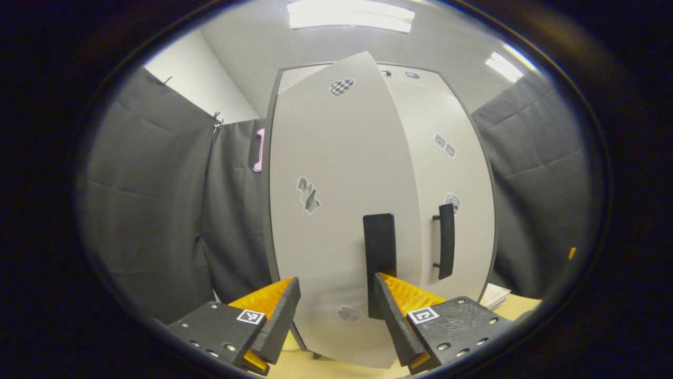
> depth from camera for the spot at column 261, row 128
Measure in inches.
Roughly 39.7 inches.
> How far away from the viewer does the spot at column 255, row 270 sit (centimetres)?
I'd estimate 70.6 centimetres.
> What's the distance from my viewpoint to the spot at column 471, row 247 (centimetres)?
27.1 centimetres.
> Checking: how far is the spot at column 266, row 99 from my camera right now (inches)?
96.0 inches or so.
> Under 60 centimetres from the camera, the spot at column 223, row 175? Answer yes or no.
No.
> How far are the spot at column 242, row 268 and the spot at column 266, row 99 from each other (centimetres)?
That's roughly 304.3 centimetres.
